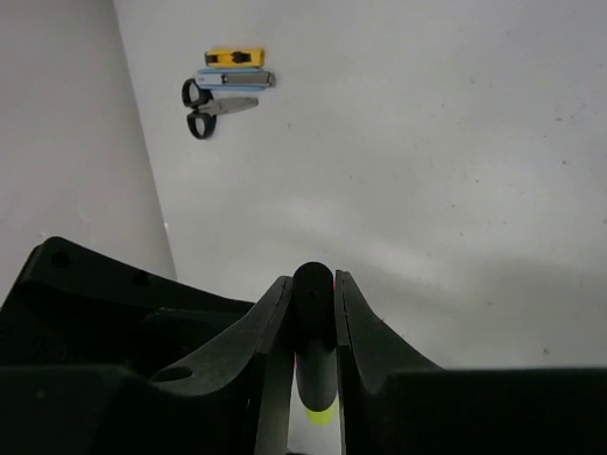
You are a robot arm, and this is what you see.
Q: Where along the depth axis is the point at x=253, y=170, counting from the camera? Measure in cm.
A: It's 43.1 centimeters away.
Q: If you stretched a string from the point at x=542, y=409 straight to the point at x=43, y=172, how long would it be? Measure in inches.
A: It comes to 31.4 inches.
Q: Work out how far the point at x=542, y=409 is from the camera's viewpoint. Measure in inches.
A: The depth is 1.2 inches.
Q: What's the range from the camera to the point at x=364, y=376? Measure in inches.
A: Roughly 2.7 inches.
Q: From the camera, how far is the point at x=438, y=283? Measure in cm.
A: 25.9 centimeters, roughly.
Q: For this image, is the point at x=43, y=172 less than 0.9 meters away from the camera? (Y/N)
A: Y
